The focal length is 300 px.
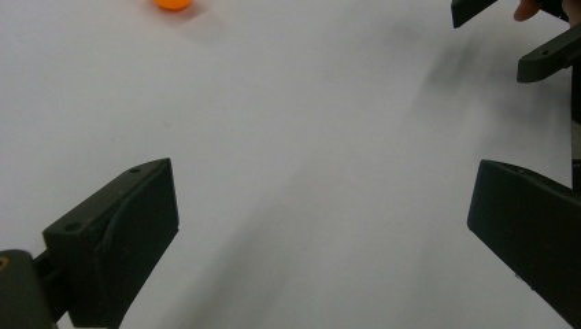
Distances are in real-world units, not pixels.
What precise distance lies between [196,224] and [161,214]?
2.66 inches

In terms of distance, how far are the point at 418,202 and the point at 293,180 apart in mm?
78

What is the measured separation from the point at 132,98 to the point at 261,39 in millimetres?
109

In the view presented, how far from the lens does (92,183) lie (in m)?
0.15

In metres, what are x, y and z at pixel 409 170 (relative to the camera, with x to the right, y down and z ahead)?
(0.077, 0.004, 0.193)

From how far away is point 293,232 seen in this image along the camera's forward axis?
15.6 centimetres

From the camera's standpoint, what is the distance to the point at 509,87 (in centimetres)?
26.6

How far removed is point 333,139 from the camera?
0.642 ft

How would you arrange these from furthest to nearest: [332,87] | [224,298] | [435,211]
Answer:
[332,87]
[435,211]
[224,298]

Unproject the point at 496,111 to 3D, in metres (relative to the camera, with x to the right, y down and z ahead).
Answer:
(0.171, -0.044, 0.245)

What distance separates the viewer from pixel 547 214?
0.234 ft

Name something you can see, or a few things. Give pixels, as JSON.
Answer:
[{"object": "ball", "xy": [173, 4]}]

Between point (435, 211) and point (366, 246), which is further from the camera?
point (435, 211)

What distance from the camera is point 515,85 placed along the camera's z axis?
0.27m

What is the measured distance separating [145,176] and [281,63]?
0.558ft

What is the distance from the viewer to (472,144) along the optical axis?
0.22m

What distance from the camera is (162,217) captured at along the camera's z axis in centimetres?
8.4

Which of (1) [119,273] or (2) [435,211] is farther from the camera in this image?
(2) [435,211]
